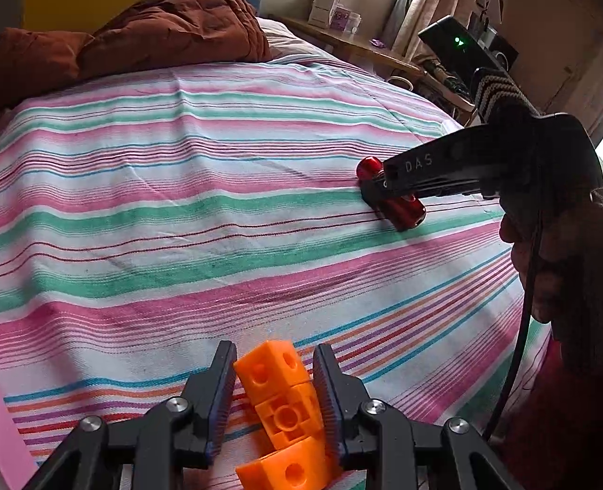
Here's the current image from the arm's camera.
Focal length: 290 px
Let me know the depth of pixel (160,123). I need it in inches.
8.7 in
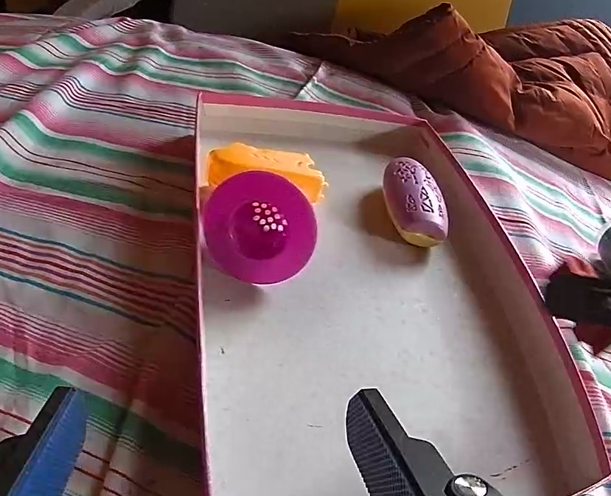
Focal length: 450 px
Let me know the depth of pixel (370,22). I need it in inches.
36.1 in
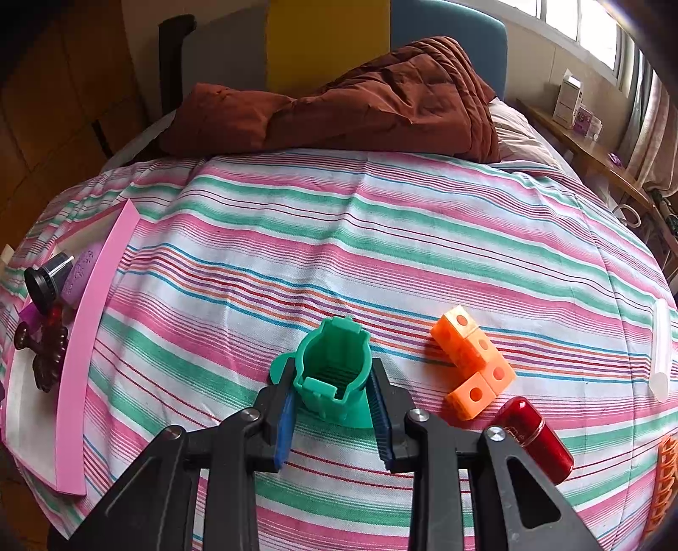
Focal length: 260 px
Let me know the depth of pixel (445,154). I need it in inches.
11.1 in
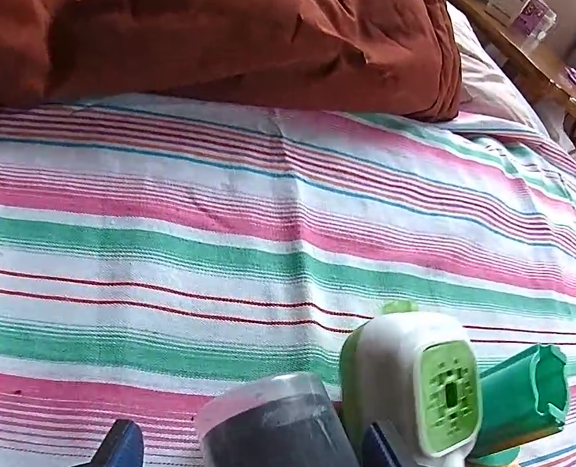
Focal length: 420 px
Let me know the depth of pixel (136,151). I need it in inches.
7.3 in
